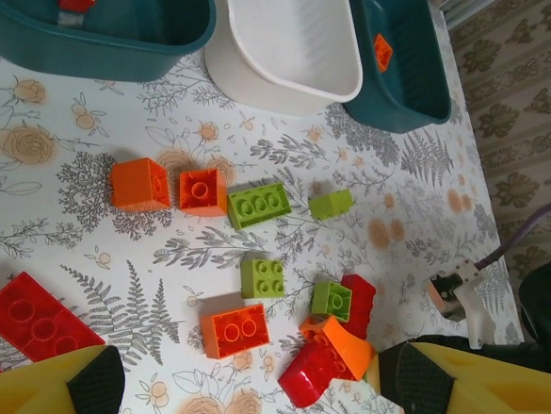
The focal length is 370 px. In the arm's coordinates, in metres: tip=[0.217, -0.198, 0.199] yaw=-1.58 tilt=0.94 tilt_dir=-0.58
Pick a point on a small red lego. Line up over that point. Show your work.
Small red lego: at (22, 313)
Spot straight below the gripper: (90, 349)
Offset right in the picture ~ -0.043 m
Offset up in the picture ~ 0.021 m
Picture right, in the arm's axes = (cos(yaw), sin(yaw)) = (cos(-1.58), sin(-1.58)) = (-0.009, -1.000)
Picture up, in the arm's axes = (-sin(yaw), cos(yaw)) = (1.000, -0.009)
Move = offset right * picture right + offset up * picture up = -0.043 * (-0.009, -1.000) + 0.021 * (1.000, -0.009) = (0.021, 0.043) m
Goal = tip + move = (0.217, -0.198) + (0.021, 0.043) = (0.238, -0.155) m
Distance to move = sqrt(0.021**2 + 0.043**2) = 0.048 m
Already lined up (within 0.02 m)? 0.048 >= 0.02, so no
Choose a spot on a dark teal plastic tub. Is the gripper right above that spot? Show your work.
Dark teal plastic tub: at (114, 46)
Spot straight below the gripper: (90, 349)
Offset right in the picture ~ -0.021 m (as if seen from straight overhead; perspective puts the point's pixel right of the landing spot)
Offset up in the picture ~ 0.178 m
Picture right, in the arm's axes = (cos(yaw), sin(yaw)) = (cos(-1.58), sin(-1.58)) = (-0.009, -1.000)
Picture up, in the arm's axes = (-sin(yaw), cos(yaw)) = (1.000, -0.009)
Move = offset right * picture right + offset up * picture up = -0.021 * (-0.009, -1.000) + 0.178 * (1.000, -0.009) = (0.178, 0.019) m
Goal = tip + move = (0.217, -0.198) + (0.178, 0.019) = (0.395, -0.179) m
Distance to move = sqrt(0.178**2 + 0.019**2) = 0.179 m
Lined up (within 0.02 m)? 0.179 >= 0.02, so no
